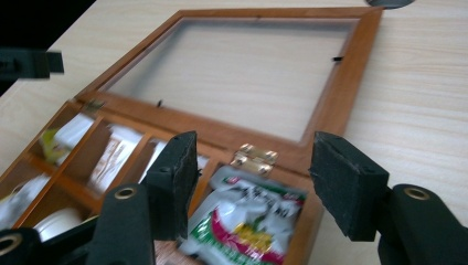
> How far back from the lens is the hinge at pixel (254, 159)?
Looks like 14.4 cm.
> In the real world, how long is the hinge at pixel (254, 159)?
Somewhere around 2.5 cm.
